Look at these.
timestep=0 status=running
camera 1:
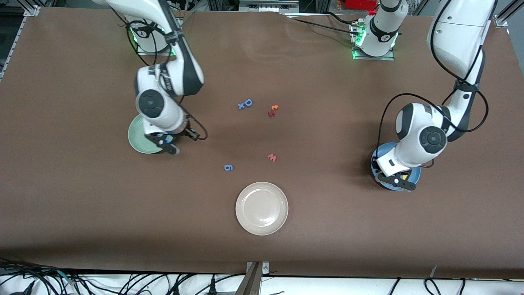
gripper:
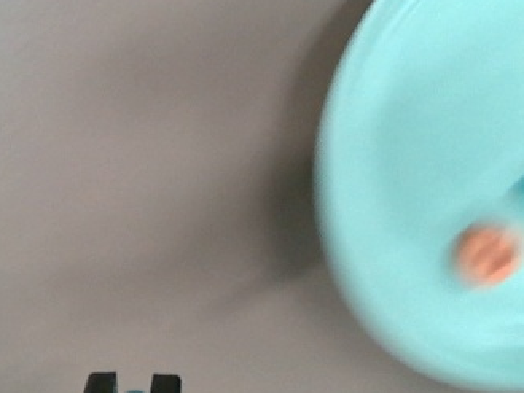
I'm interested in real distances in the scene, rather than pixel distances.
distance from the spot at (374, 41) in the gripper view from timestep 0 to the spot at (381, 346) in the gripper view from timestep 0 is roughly 5 in
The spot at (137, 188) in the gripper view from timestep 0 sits 9 in from the camera.
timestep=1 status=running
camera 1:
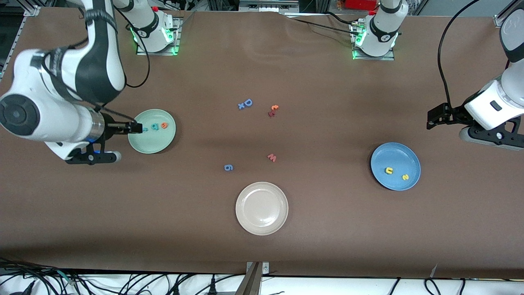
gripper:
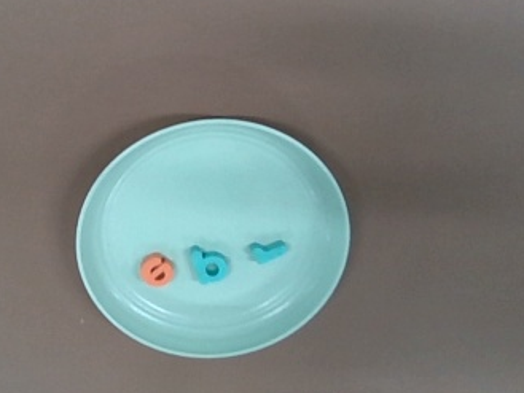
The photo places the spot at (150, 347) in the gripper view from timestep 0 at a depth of 10 in.
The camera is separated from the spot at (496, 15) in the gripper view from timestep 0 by 10 in.
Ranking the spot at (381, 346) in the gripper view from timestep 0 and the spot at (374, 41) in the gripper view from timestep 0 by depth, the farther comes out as the spot at (381, 346) in the gripper view from timestep 0.
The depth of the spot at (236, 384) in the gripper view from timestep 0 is 11 in.
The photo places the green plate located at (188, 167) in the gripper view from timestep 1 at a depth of 17 in.
